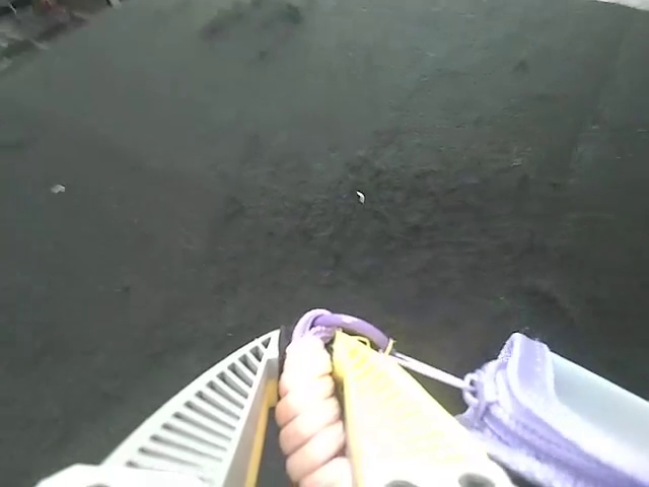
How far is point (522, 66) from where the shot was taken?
321 mm

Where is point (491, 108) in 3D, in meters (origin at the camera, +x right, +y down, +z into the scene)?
(0.116, -0.087, 0.303)

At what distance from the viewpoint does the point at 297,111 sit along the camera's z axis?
0.33 metres

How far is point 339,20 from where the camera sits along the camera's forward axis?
0.38 meters

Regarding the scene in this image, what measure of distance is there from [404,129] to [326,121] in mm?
54

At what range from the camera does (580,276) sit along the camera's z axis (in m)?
0.23

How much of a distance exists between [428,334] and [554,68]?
216 mm

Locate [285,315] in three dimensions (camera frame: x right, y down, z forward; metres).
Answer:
(-0.015, 0.039, 0.241)

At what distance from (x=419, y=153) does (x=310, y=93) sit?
0.319 feet

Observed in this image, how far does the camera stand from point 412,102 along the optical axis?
12.42 inches

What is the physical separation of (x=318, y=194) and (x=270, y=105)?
3.70 inches

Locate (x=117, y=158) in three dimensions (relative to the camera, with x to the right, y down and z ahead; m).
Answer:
(-0.137, -0.057, 0.323)

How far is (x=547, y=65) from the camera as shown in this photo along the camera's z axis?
0.32 m

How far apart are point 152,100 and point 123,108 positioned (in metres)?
0.02

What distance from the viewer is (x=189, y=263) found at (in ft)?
0.87

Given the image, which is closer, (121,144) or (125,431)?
(125,431)

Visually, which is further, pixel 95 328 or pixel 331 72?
pixel 331 72

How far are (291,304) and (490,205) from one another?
0.411 ft

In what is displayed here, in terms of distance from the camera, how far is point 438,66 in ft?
1.09

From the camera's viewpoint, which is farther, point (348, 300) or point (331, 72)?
point (331, 72)

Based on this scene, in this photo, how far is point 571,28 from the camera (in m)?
0.34
